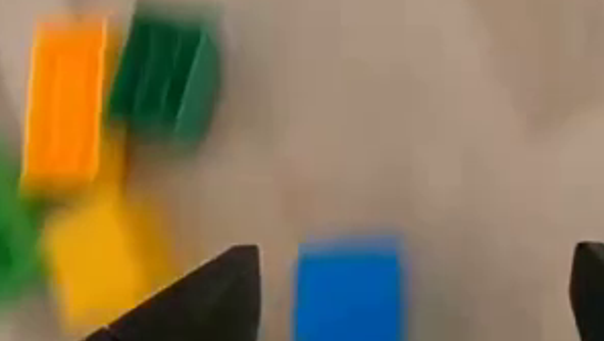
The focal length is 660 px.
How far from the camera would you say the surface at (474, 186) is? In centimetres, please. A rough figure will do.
23 cm
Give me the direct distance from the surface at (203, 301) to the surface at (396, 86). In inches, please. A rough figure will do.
7 in
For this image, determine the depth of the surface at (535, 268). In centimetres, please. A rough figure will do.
22 cm
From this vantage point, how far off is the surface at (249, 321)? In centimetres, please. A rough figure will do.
10 cm
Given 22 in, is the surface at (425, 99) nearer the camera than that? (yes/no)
Yes
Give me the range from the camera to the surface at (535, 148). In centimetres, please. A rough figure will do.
23 cm
